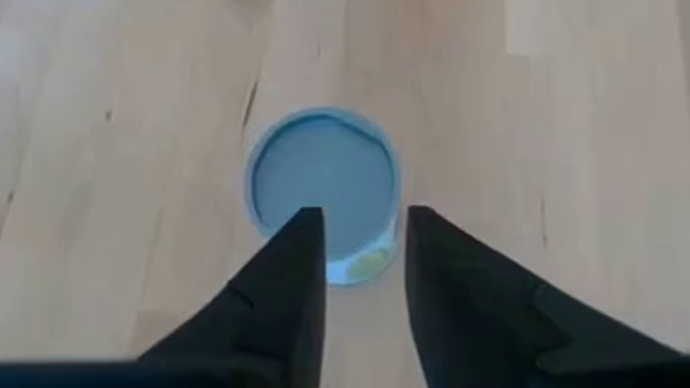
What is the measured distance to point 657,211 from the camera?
0.305 meters

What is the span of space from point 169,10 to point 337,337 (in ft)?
0.754

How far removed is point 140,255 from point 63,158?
0.270 feet

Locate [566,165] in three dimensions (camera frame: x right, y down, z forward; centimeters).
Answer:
(11.5, -1.5, 31.6)

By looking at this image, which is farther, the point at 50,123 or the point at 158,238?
the point at 50,123

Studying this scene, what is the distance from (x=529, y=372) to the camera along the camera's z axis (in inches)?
2.59

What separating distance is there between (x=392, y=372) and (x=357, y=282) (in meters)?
0.045

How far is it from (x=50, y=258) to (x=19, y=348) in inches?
1.94

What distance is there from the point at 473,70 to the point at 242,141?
13.8cm

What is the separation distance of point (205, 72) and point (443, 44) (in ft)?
0.472

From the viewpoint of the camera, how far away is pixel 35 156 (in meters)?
0.351

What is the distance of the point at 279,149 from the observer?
0.253m

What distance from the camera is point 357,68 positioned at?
344 millimetres

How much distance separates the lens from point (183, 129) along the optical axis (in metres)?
0.345

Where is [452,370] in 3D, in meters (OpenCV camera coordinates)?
(0.016, 0.026, 0.091)

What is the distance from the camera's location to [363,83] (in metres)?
0.341

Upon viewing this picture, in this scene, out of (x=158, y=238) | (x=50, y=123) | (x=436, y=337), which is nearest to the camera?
(x=436, y=337)

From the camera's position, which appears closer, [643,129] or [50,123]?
[643,129]

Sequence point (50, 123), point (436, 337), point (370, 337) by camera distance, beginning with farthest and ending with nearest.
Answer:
point (50, 123) > point (370, 337) > point (436, 337)

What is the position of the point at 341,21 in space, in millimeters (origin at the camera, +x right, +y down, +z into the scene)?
(-3, -106, 354)

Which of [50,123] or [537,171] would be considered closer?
[537,171]

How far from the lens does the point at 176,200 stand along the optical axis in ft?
1.093

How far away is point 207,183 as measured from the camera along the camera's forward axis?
0.334 m
